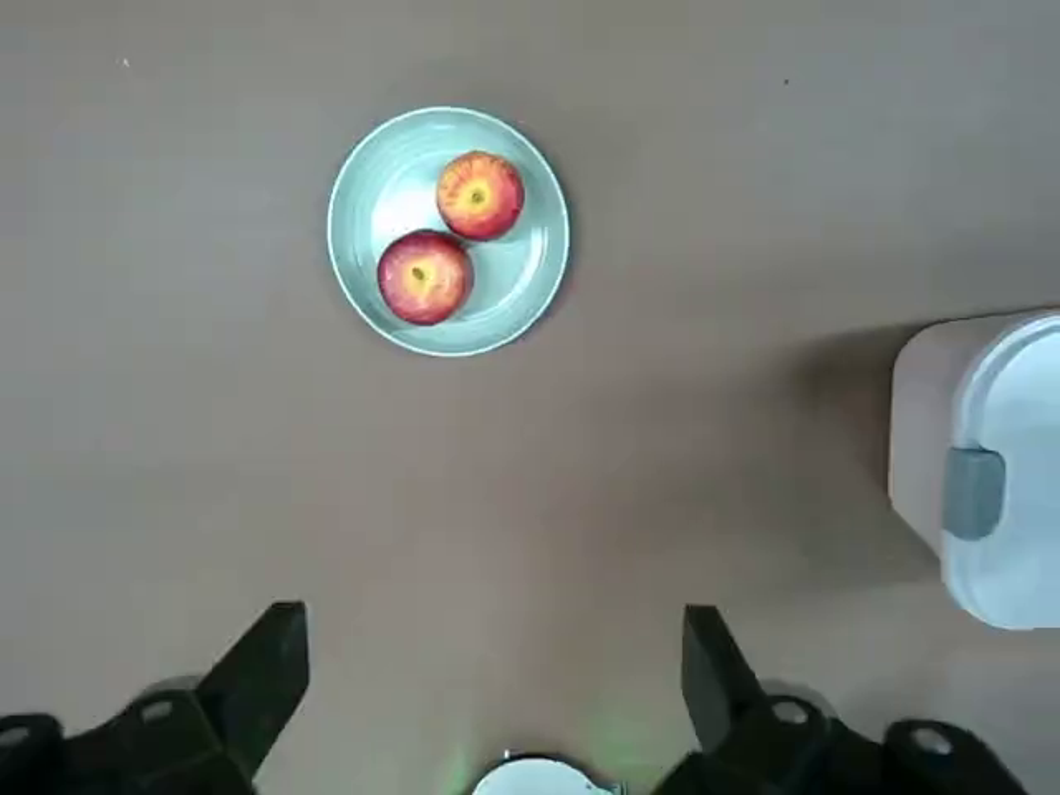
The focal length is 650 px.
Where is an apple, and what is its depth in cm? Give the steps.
Pixel: (481, 197)
Edge pixels: (438, 182), (521, 210)
Span in pixels = √((521 - 438)² + (210 - 182)²) = 88 px
Physical span ≈ 6.6 cm
Distance from the camera = focal length · physical span / span in pixels = 650 · 6.6 / 88 = 48.8 cm
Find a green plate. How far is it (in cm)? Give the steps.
Pixel: (385, 186)
Edge pixels: (448, 108), (448, 355)
Span in pixels = 355 - 108 = 247 px
Physical span ≈ 19.9 cm
Distance from the camera = focal length · physical span / span in pixels = 650 · 19.9 / 247 = 52.4 cm
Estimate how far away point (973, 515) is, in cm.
45.9
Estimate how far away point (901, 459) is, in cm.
56.8
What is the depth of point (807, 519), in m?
0.62
